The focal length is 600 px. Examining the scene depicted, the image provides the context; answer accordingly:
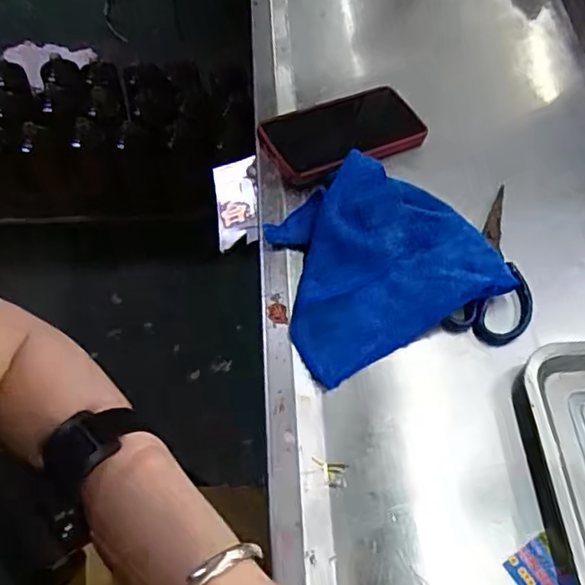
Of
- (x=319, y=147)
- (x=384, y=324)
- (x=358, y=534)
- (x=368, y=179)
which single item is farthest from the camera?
(x=319, y=147)

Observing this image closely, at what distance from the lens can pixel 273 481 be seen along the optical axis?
42.6 centimetres

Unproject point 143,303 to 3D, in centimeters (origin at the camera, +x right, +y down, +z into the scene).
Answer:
(-31.3, 2.3, 126.0)

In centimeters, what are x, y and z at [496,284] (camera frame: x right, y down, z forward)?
(17.6, -0.7, 51.4)

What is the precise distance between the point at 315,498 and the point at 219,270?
91.7cm

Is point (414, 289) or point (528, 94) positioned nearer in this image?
point (414, 289)

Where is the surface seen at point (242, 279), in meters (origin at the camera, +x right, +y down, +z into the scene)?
(-0.109, -0.029, 1.301)

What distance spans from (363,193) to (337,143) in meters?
0.11

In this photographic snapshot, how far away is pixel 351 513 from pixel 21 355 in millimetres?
247

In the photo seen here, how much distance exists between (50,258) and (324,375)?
0.93 metres

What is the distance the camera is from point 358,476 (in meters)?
0.44

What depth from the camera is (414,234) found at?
0.54m

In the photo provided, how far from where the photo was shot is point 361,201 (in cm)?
54.6

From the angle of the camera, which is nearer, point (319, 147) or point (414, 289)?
point (414, 289)

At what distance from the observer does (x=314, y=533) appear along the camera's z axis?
41.1cm

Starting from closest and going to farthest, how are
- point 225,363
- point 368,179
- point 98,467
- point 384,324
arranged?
point 98,467, point 384,324, point 368,179, point 225,363

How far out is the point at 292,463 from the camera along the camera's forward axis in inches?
17.11

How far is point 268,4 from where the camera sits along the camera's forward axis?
0.80 metres

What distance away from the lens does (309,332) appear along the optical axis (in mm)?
491

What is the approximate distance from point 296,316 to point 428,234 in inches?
5.75

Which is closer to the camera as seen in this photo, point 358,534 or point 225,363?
point 358,534

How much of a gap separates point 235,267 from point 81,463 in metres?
1.01

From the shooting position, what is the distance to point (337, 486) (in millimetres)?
434
